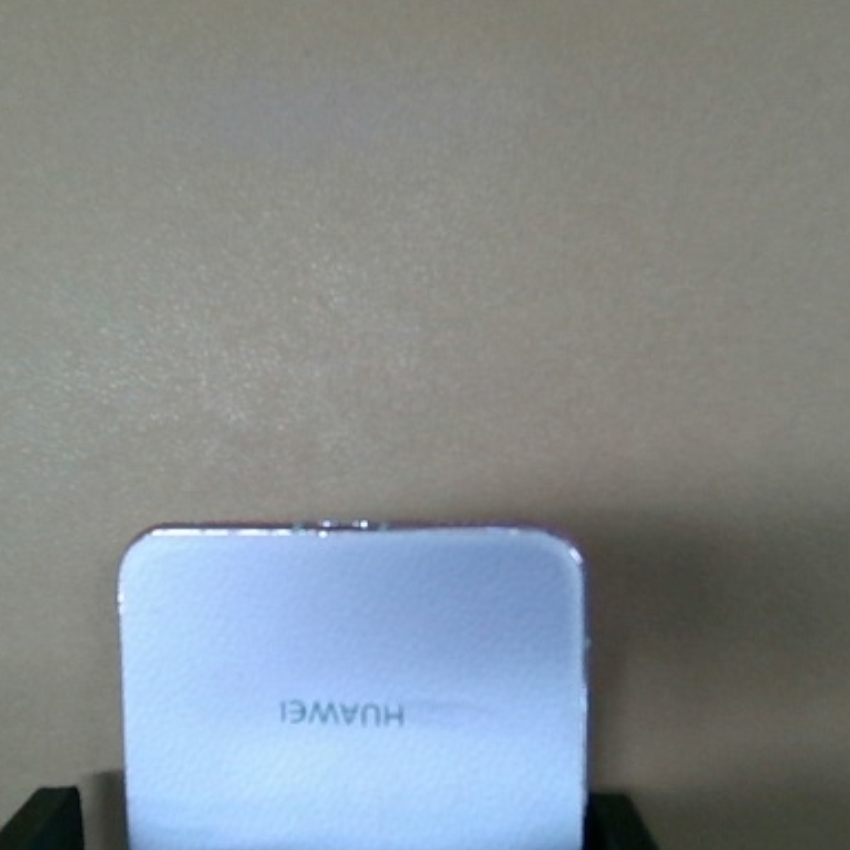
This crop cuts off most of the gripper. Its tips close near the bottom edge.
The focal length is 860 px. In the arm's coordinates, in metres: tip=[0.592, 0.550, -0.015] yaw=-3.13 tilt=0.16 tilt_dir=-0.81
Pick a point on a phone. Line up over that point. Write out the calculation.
Phone: pixel (353, 778)
Where the gripper would land: (343, 815)
Error right in the image ≈ 0.006 m
Error up in the image ≈ 0.017 m
Image right, in the arm's axes = (cos(yaw), sin(yaw)) = (cos(-3.13), sin(-3.13)) = (-1.000, -0.012)
Image up, in the arm's axes = (-sin(yaw), cos(yaw)) = (0.012, -1.000)
Move = error right × image right + error up × image up = 0.006 × (-1.000, -0.012) + 0.017 × (0.012, -1.000) = (-0.006, -0.017) m
Target = tip + move = (0.592, 0.550) + (-0.006, -0.017) = (0.586, 0.533) m
Distance to move = √((-0.006)² + (-0.017)²) = 0.018 m
Already lined up (within 0.02 m)? 0.018 < 0.02, so yes
